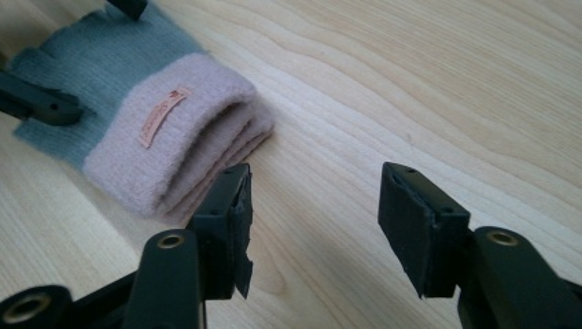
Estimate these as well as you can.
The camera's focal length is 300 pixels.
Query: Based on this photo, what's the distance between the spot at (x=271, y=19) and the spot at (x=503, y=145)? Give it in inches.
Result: 6 inches
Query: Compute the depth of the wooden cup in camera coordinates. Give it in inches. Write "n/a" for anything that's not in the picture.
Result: n/a
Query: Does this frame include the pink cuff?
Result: yes
